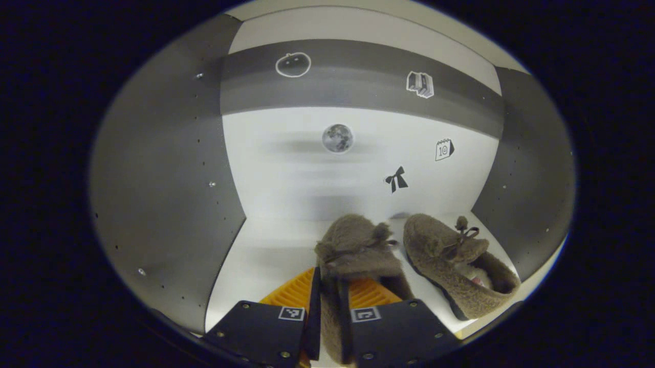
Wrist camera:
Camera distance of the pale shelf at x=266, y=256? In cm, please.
Looks like 20.1 cm.

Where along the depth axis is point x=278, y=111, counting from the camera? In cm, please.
It's about 18.1 cm away.

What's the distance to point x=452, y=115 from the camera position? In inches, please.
6.8 in, roughly.

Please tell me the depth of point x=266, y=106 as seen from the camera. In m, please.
It's 0.176 m away.

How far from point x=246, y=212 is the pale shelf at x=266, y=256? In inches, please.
They're about 4.2 in apart.

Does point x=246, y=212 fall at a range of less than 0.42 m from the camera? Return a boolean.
true

